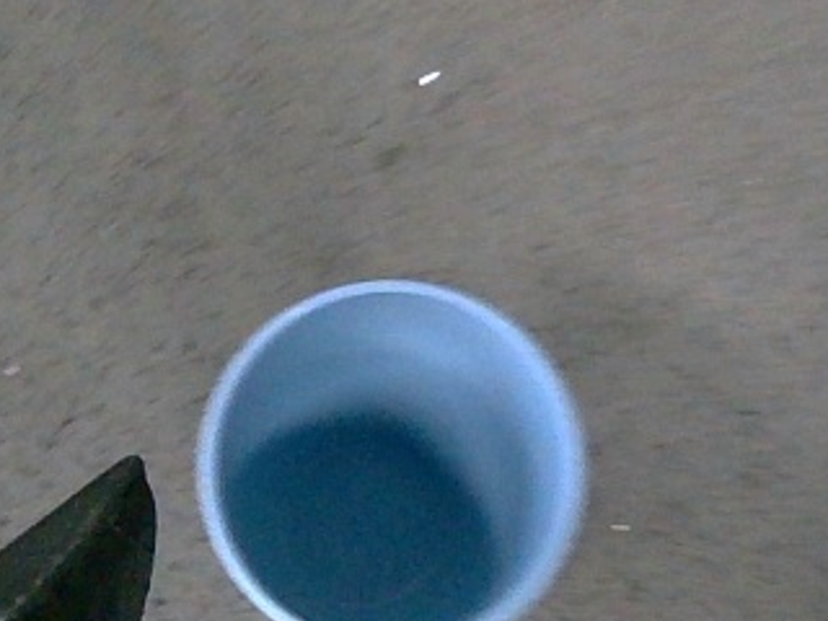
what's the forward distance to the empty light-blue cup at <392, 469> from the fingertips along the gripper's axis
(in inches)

6.6

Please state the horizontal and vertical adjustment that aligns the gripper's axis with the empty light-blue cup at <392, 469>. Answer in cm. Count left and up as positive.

(3.6, -13.8)

